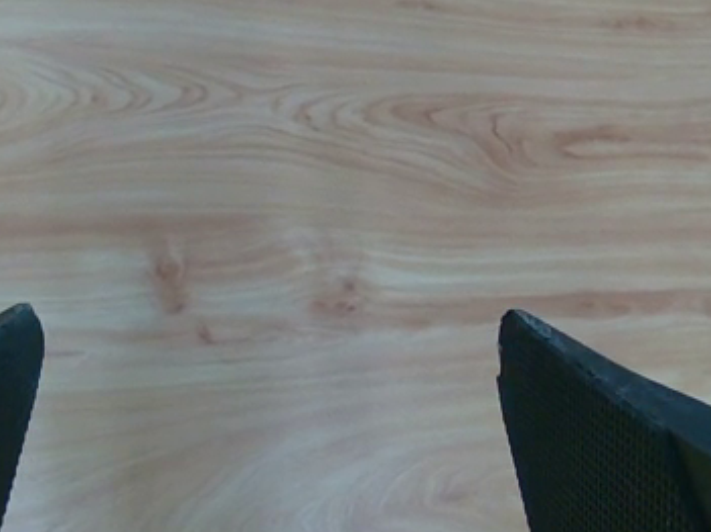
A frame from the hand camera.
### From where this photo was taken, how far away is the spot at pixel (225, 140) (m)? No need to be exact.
0.40m.

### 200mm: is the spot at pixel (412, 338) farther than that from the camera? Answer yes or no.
Yes.

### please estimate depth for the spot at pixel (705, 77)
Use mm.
514mm.

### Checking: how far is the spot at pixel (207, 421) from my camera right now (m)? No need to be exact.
0.37m.

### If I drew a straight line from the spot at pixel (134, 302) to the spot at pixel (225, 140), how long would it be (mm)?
95mm.

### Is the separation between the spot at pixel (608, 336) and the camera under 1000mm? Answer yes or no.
Yes.

